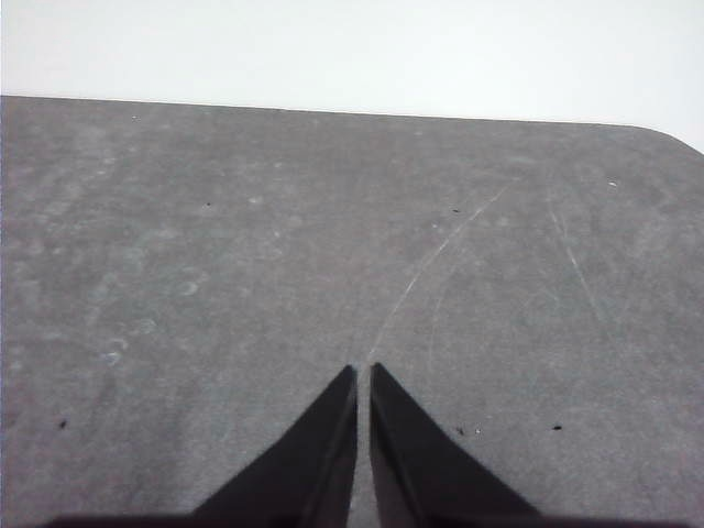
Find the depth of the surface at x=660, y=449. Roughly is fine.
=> 0.25 meters.
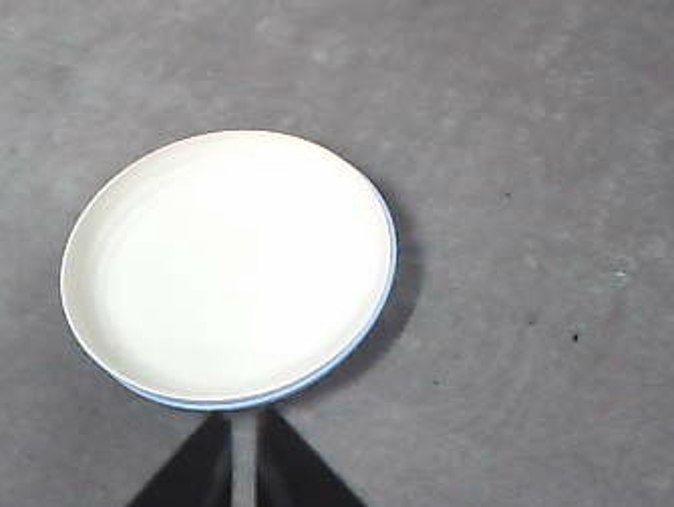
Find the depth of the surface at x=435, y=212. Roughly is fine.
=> 0.57 meters.
